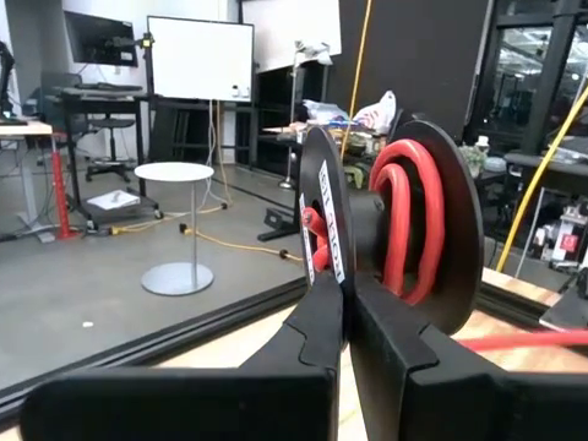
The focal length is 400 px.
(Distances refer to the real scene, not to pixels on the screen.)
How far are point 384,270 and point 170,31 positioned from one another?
4.813 meters

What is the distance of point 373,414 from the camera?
8.1cm

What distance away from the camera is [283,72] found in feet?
14.379

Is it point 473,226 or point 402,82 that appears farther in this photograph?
point 402,82

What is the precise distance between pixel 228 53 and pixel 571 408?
15.570 feet

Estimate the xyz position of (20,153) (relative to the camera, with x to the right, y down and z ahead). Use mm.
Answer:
(-1979, -483, 2885)

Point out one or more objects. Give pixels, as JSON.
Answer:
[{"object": "red cord ring", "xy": [414, 233]}]

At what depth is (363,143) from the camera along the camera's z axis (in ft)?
7.697

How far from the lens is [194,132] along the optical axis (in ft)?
15.534

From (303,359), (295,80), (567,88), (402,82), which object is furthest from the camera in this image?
(295,80)

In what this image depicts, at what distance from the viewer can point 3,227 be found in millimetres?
2959

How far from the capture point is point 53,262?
250.4 centimetres

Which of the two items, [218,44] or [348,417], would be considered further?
[218,44]

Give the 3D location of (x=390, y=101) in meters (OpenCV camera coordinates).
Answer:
(0.833, -1.034, 3.427)

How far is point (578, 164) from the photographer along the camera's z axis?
2.887ft

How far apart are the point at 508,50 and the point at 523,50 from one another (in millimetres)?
109

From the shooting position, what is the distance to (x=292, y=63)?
4228 millimetres

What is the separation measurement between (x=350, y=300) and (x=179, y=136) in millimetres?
4826
